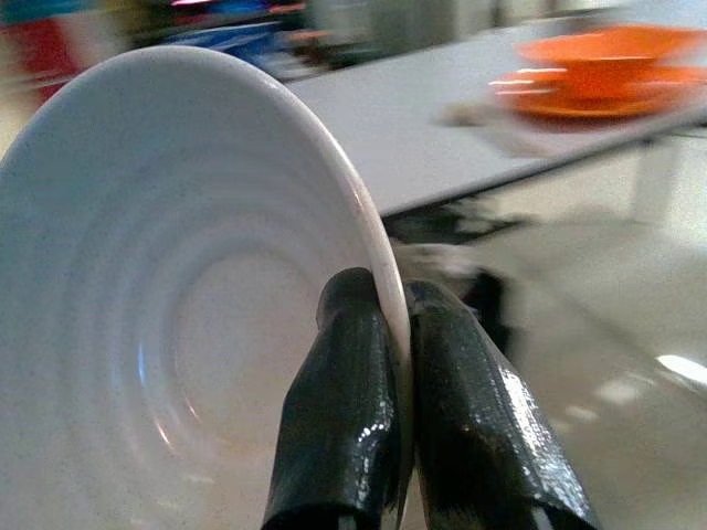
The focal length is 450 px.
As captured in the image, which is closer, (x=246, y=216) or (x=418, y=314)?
(x=418, y=314)

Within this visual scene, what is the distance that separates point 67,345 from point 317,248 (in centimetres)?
9.2

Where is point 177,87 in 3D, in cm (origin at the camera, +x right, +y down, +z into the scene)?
(-4.2, -4.1, 10.7)

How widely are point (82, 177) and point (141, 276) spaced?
3.5 centimetres

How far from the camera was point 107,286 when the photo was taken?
0.478 ft

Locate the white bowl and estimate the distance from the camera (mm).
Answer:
(167,299), 148 mm

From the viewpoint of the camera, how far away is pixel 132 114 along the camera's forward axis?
11.9 centimetres

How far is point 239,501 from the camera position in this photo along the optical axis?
0.129 meters

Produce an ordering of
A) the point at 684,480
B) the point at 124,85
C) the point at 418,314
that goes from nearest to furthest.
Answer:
the point at 418,314, the point at 124,85, the point at 684,480

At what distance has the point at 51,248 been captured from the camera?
14.0cm

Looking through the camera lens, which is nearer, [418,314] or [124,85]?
[418,314]

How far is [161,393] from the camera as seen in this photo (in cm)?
14.6

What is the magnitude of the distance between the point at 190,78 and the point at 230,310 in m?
0.069

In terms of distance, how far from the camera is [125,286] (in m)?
0.146

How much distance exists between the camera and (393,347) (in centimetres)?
7.1

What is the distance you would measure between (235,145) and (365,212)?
0.059 meters

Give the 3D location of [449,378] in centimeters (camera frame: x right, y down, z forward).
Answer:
(1.3, 1.7, 6.2)

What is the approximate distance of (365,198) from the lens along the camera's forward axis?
0.075 metres
